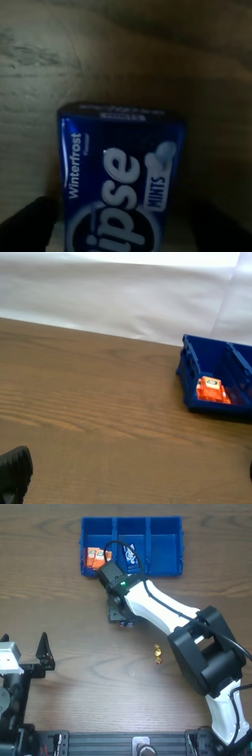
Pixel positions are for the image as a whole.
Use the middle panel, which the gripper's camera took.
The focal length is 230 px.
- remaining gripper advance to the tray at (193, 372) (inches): 11.0
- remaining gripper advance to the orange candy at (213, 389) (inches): 11.4
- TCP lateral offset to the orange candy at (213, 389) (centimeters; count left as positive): -11.7
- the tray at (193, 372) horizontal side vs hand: right
